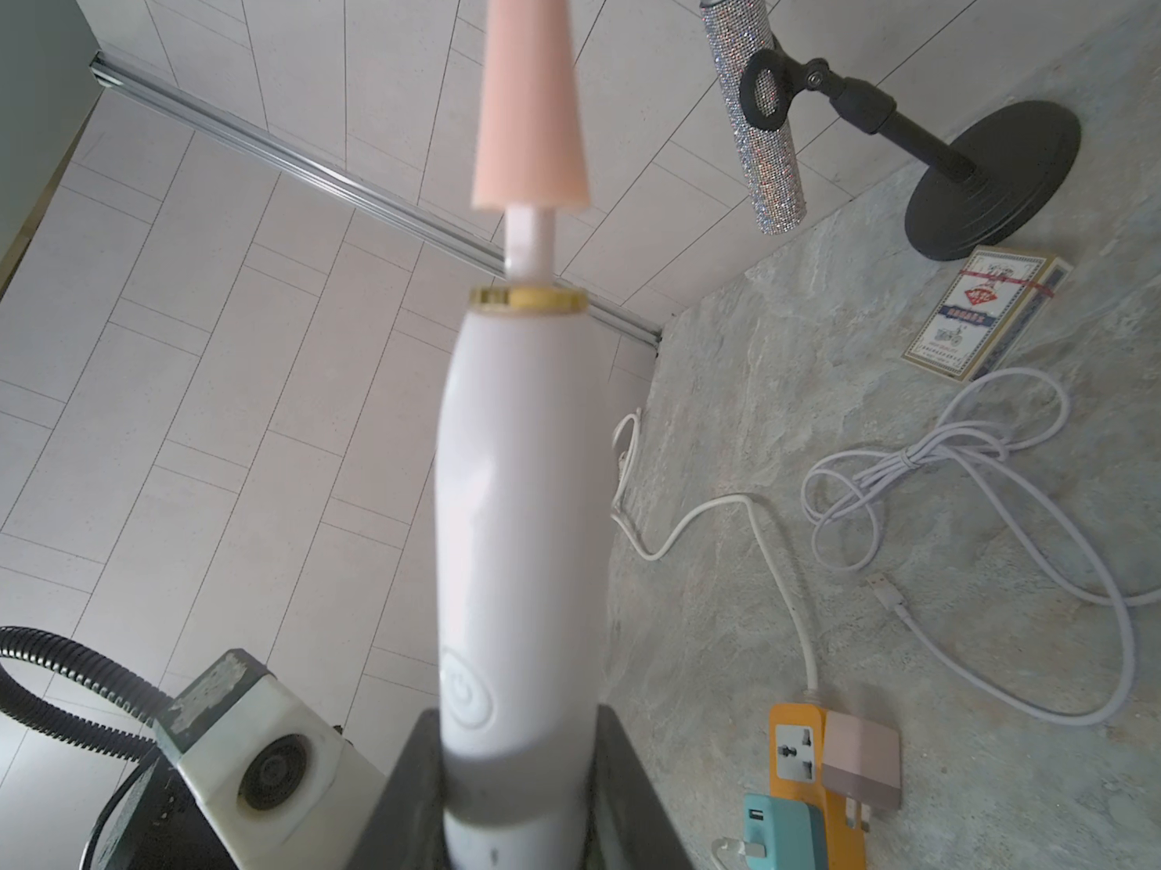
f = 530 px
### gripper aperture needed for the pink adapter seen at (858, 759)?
Around 1.9 inches, I'd say.

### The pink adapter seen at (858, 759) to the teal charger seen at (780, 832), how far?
Estimated: 2.6 inches.

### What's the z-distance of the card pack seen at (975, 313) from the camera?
14.9 inches or so.

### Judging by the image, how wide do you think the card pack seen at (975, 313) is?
2.2 inches

